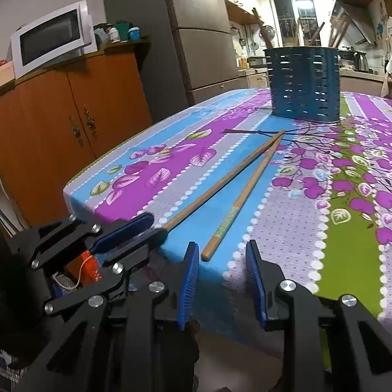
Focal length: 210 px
- Where along the depth axis is the holder near (x=305, y=82), counting from the camera?
a. 16 in b. 11 in c. 8 in
- b
- Is the camera more than 61 in away from the spot at pixel (x=284, y=32)?
a. Yes b. No
- a
- Depth to the fridge near (x=198, y=39), please.
a. 16 in b. 7 in c. 34 in d. 73 in
- c
